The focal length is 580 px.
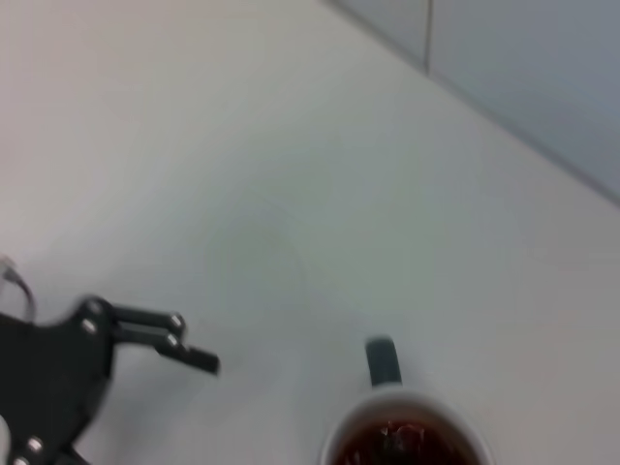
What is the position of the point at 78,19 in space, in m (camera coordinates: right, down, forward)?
(-0.241, -0.218, 0.602)

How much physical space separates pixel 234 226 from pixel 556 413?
257 mm

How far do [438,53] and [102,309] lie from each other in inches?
12.63

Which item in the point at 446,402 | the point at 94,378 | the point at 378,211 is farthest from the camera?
the point at 378,211

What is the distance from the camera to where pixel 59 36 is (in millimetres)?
593

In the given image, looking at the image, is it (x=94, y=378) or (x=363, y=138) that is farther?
(x=363, y=138)

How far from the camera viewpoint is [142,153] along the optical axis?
0.50m

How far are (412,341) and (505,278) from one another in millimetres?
80

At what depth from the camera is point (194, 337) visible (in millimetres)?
410

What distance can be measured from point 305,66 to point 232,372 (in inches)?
11.32

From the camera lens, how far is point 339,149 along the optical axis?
0.48 meters

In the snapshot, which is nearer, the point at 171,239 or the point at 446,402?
the point at 446,402

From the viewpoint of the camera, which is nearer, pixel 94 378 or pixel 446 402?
pixel 94 378

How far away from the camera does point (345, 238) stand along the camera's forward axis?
1.438 feet

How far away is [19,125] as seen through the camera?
53.6 centimetres

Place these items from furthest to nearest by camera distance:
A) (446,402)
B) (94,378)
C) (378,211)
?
(378,211)
(446,402)
(94,378)

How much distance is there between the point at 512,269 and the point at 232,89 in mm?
290

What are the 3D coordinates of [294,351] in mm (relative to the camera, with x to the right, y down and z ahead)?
(-15, 79, 397)

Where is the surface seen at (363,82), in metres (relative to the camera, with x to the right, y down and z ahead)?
(0.042, -0.133, 0.518)

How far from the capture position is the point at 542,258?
1.356ft

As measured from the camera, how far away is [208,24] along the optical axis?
0.58 m

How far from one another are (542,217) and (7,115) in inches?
18.58

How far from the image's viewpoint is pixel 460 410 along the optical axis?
0.36m
